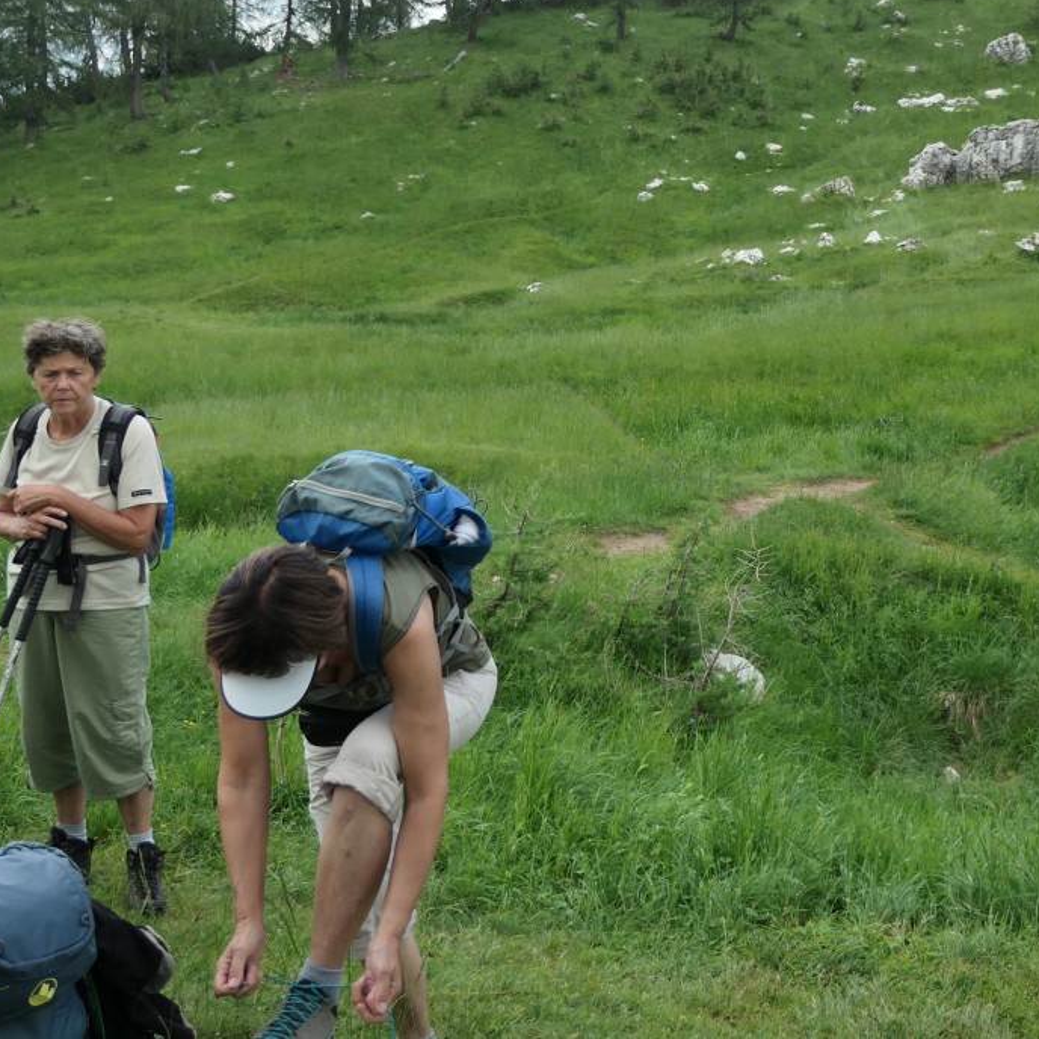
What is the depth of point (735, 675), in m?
7.809
